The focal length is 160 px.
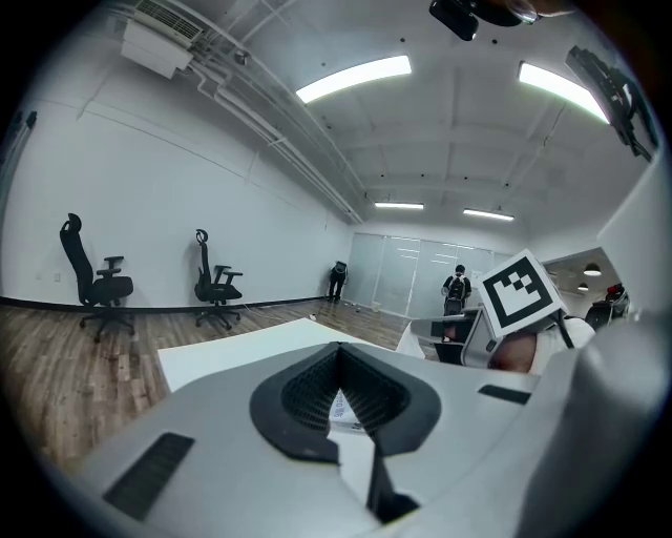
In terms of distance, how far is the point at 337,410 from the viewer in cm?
24.2

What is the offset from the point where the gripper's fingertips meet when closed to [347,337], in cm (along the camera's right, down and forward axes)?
(3.8, 22.9, 50.5)

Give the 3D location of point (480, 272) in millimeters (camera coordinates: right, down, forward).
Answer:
(3851, 109, 3368)

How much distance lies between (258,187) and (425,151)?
3278mm

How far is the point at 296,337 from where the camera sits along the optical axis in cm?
53.0

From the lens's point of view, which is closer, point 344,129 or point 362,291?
point 344,129

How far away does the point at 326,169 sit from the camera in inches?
132.70

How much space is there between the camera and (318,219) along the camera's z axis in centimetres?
380.9

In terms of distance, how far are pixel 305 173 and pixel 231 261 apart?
2.042 meters

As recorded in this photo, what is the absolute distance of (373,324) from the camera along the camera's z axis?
10.394 ft

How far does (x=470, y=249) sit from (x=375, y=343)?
371.1 cm

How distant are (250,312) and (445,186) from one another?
4.821 meters

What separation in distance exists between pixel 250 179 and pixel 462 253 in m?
5.131

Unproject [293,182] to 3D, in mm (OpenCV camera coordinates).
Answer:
(-854, -1753, 2936)

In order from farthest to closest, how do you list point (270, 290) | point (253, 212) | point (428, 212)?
point (428, 212) > point (270, 290) > point (253, 212)

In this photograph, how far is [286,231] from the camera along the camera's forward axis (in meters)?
3.015

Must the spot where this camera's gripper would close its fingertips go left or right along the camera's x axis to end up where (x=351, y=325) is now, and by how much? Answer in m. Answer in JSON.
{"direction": "right", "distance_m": 0.286}

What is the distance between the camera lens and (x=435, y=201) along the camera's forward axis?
3.967 m

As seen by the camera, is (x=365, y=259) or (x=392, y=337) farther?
(x=365, y=259)

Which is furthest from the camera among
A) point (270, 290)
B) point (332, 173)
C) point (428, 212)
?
point (428, 212)

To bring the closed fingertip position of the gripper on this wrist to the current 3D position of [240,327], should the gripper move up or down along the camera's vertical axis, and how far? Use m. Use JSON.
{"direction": "down", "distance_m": 0.718}

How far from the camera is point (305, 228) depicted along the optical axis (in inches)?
136.09

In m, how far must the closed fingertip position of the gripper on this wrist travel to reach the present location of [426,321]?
0.143

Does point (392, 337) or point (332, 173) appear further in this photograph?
point (332, 173)

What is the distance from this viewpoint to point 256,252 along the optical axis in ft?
8.337

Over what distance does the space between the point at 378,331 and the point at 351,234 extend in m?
3.365

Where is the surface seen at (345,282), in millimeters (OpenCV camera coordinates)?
(337, 442, 5146)
